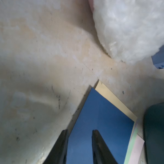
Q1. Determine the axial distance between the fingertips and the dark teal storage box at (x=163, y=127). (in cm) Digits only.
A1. 5

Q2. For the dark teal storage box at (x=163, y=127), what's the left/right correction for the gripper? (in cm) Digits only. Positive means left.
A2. -15

